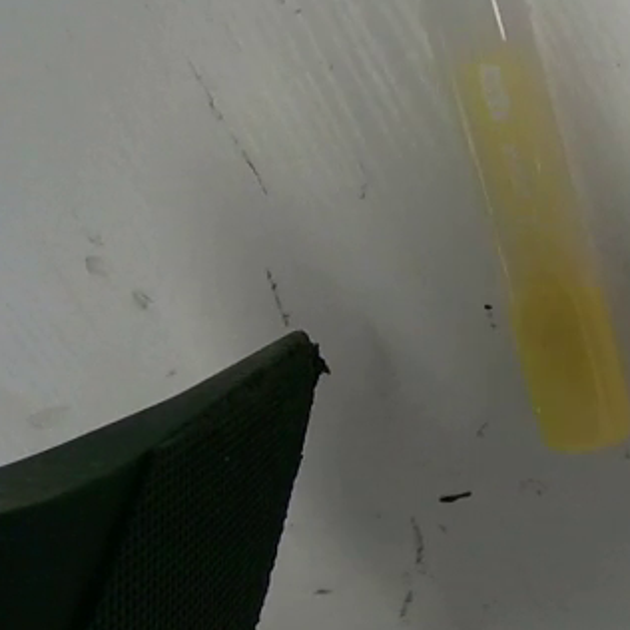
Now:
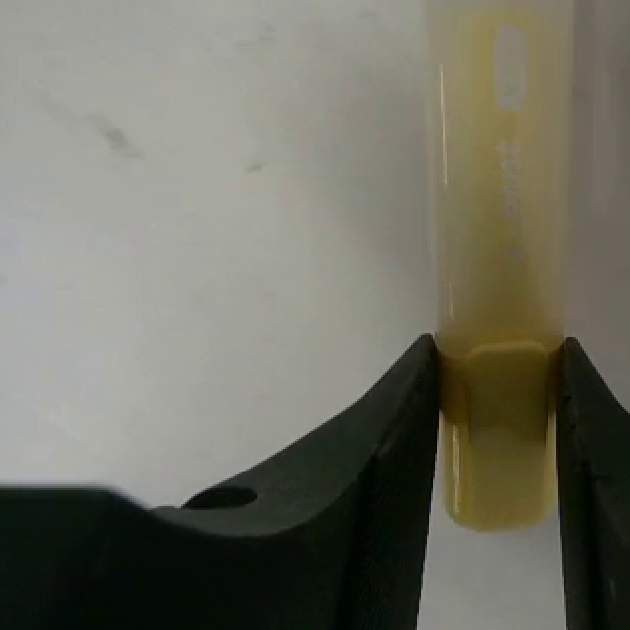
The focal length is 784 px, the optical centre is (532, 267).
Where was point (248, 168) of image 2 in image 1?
out of view
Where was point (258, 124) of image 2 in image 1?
out of view
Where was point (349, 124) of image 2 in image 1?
out of view
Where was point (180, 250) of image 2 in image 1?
out of view
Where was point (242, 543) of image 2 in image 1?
on the gripper
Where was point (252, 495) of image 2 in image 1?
on the gripper
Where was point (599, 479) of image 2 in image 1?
on the gripper
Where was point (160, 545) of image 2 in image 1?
on the gripper
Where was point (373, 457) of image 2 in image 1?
on the gripper
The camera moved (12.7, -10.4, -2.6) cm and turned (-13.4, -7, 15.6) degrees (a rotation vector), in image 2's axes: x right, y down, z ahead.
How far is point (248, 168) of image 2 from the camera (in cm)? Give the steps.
Same point in image 1: out of view, so can't triangulate
Estimated depth ≈ 16.3 cm
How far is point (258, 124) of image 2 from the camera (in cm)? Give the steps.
Same point in image 1: out of view, so can't triangulate
Estimated depth ≈ 15.7 cm
